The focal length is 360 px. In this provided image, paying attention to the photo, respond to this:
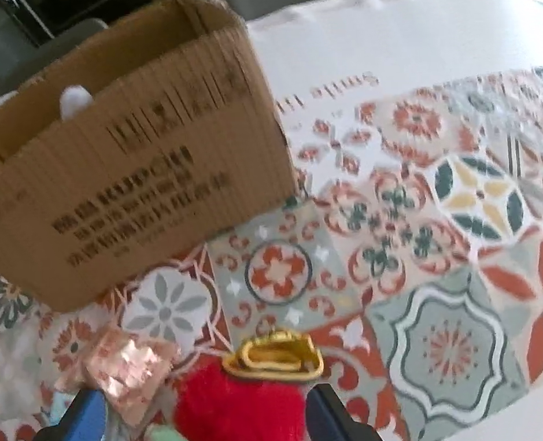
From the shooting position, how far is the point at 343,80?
380mm

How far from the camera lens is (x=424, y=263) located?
24.1cm

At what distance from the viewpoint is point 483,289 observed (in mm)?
220

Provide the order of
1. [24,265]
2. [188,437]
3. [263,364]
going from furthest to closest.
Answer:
[24,265], [263,364], [188,437]

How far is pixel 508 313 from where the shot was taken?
206 mm

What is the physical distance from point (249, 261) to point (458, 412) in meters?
0.186

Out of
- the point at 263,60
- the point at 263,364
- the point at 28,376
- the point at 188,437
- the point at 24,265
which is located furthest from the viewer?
the point at 263,60

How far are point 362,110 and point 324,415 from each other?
0.313 metres

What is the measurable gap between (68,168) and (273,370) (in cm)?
16.6

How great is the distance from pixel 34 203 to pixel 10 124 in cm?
14.8

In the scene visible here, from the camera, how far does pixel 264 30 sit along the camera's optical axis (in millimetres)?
495

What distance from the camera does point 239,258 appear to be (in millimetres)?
274

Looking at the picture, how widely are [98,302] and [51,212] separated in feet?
0.378

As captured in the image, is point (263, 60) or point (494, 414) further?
point (263, 60)

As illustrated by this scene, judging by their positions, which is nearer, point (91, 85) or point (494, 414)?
point (494, 414)

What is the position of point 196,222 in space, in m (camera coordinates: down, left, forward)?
(0.001, 0.055, 0.263)

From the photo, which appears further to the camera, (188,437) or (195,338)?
(195,338)

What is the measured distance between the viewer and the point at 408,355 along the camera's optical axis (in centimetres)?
20.7

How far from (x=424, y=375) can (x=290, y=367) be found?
0.292ft

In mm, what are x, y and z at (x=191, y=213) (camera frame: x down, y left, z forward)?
(-6, 57, 254)

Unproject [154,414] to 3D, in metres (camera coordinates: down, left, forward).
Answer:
(0.135, 0.079, 0.213)

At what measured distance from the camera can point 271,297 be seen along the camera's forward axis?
0.819 feet

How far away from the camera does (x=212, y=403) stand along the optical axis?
0.164m
